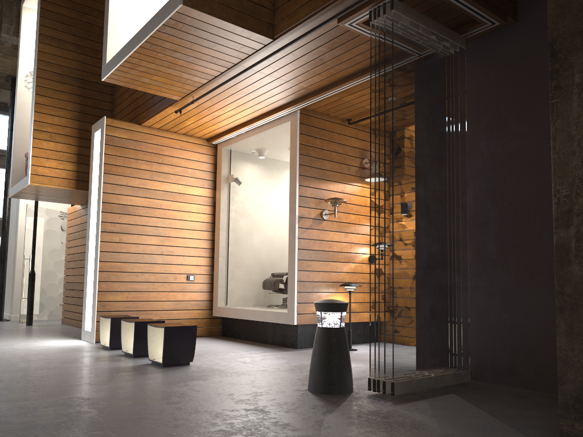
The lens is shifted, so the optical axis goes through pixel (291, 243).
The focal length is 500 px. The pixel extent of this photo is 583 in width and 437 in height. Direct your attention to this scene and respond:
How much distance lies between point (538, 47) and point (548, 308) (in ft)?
6.97

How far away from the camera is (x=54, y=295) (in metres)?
10.6

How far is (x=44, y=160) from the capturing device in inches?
296

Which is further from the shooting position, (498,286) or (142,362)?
(142,362)

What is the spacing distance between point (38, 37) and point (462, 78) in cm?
638

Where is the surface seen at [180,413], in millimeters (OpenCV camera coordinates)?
(-683, 1046, 3095)

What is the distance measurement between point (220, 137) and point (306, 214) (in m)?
2.12

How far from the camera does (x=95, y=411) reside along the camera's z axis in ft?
10.3

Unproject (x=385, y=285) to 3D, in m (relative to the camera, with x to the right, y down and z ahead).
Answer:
(0.69, 0.31, 3.72)

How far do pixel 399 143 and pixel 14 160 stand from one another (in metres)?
7.33

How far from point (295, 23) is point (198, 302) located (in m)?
4.52

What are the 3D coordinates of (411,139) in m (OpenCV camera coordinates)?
(0.93, -0.80, 3.89)

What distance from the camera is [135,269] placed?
7.06 meters

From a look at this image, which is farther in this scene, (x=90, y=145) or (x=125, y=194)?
(x=90, y=145)

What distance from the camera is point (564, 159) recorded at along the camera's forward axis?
6.47 feet

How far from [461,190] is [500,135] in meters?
0.61

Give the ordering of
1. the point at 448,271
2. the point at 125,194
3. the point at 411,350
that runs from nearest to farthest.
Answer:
the point at 411,350 → the point at 448,271 → the point at 125,194

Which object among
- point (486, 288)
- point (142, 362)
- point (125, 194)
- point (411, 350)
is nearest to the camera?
point (411, 350)

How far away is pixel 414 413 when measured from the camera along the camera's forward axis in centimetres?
320

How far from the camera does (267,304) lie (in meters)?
8.21

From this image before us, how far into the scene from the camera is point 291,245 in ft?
20.7

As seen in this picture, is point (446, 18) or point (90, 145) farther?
point (90, 145)

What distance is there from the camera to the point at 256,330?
7.12 meters
